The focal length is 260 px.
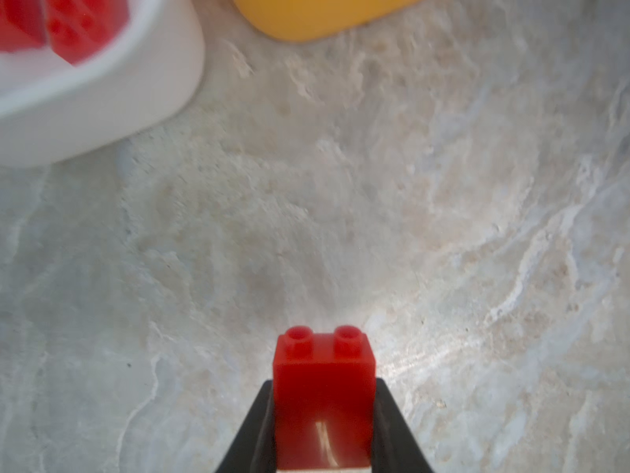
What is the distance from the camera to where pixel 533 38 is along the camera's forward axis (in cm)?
16.6

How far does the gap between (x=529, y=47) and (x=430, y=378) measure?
20.5 cm

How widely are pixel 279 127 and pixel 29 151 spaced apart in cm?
12.2

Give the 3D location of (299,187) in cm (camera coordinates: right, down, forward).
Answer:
(-1.0, -2.8, 16.5)

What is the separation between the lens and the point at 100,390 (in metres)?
0.16

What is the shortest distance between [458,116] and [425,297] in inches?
4.26

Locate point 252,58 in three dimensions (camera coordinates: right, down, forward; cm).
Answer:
(-3.8, -10.1, 16.5)

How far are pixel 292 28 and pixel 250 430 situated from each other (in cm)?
17.0

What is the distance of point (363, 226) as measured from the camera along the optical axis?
16.5cm

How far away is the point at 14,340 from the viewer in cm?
16.3

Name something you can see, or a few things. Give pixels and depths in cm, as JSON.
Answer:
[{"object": "white tub", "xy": [72, 107], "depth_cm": 11.0}, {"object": "red brick", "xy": [324, 365], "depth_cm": 7.8}, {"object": "desk", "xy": [481, 205], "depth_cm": 16.5}]

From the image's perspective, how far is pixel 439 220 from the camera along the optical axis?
16.5 cm

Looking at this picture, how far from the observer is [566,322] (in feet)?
0.54

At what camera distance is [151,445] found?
0.16 meters

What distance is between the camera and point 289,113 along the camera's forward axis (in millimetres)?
165
